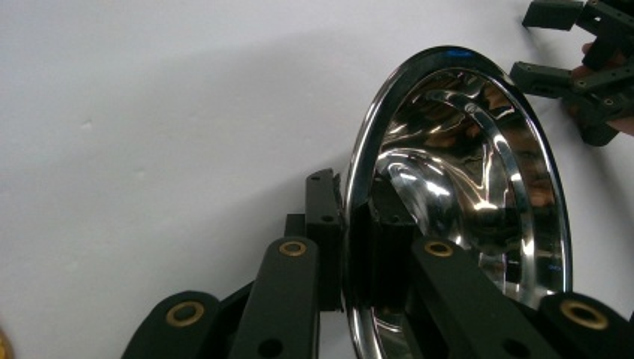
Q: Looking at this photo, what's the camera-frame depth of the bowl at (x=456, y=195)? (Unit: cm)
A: 17.7
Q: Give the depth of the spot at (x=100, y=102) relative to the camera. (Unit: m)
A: 0.123
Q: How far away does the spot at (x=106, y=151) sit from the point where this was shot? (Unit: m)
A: 0.121
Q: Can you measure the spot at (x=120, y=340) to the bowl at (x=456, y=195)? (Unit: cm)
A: 16.6
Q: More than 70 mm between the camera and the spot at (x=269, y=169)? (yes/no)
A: Yes.
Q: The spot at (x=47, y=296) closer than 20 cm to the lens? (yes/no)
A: Yes.
